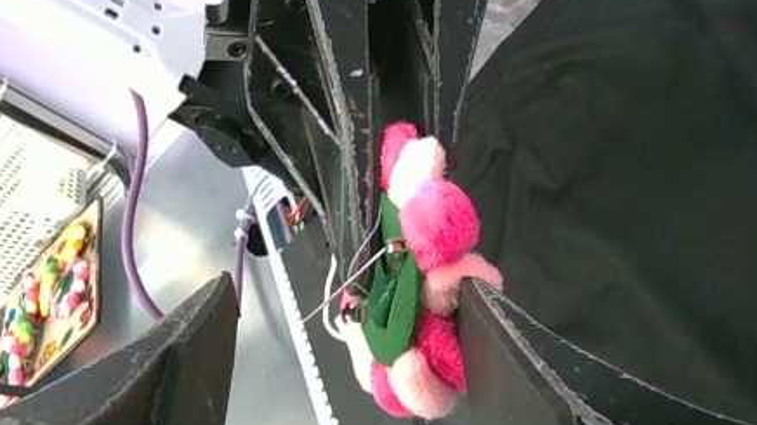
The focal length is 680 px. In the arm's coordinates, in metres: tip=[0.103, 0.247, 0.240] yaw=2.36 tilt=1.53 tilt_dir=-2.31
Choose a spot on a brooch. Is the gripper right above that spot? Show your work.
Brooch: at (421, 276)
Going straight down, the gripper lands at: (378, 311)
Error right in the picture: about 0.015 m
Error up in the picture: about 0.002 m
Picture right, in the arm's axes = (cos(yaw), sin(yaw)) = (cos(2.36), sin(2.36)) = (-0.710, 0.704)
Picture up, in the arm's axes = (-sin(yaw), cos(yaw)) = (-0.704, -0.710)
Move = error right * picture right + error up * picture up = 0.015 * (-0.710, 0.704) + 0.002 * (-0.704, -0.710) = (-0.012, 0.009) m
Goal = tip + move = (0.103, 0.247) + (-0.012, 0.009) = (0.091, 0.256) m
Length of the move = sqrt((-0.012)^2 + 0.009^2) = 0.015 m
Lined up (within 0.02 m)? 0.015 < 0.02, so yes
